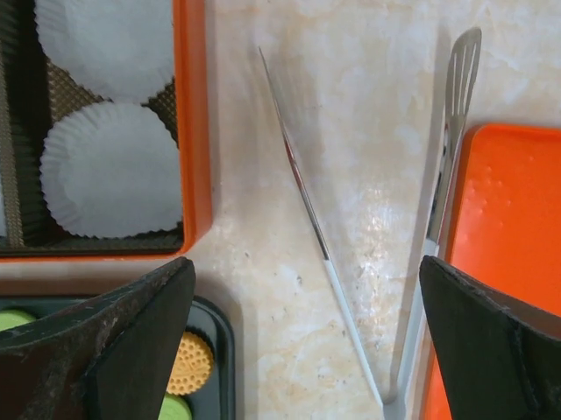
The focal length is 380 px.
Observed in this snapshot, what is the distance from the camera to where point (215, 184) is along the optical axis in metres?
0.281

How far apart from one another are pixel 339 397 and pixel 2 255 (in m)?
0.256

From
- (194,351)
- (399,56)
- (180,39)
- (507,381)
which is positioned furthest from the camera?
(194,351)

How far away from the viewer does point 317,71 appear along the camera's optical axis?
268 millimetres

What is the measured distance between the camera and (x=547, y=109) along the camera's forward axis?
268 mm

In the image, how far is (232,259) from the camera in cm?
28.9

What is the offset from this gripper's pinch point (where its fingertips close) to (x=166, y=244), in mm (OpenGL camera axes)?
(-81, 0, -97)

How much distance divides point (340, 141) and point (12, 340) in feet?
0.767

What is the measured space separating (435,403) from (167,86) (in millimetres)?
315

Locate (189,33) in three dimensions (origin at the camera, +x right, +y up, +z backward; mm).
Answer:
(-52, 102, -224)

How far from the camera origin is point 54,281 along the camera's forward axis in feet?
0.963

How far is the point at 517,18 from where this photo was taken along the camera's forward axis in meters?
0.259

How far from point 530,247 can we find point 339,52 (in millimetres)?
212

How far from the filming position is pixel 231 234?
0.286 m

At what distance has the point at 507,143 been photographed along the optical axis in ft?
0.883

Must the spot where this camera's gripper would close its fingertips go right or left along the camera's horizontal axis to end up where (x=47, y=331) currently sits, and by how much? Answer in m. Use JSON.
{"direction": "left", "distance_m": 0.058}

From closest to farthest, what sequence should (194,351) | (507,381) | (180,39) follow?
(507,381) → (180,39) → (194,351)

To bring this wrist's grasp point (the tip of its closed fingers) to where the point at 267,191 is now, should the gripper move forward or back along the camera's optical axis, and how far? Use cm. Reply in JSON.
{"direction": "forward", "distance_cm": 13.3}

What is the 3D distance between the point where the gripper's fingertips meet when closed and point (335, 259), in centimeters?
14.4

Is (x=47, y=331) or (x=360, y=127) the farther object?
(x=360, y=127)

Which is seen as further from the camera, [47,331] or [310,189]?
[310,189]

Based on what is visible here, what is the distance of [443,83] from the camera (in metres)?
0.267

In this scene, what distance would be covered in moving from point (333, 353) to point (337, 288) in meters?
0.055

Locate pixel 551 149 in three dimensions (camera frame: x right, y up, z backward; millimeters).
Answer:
(208, 47, -270)

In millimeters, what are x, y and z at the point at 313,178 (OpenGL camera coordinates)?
(25, 23, -279)

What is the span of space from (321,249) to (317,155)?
0.233ft

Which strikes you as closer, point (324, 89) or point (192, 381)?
point (324, 89)
